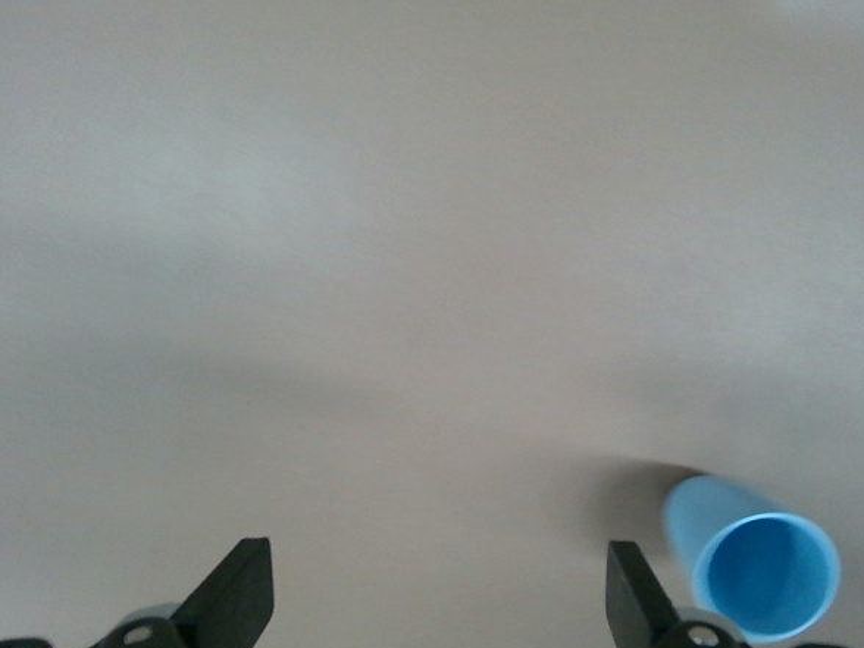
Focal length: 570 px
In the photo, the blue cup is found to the right of the gripper.
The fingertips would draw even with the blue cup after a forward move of 19 cm.
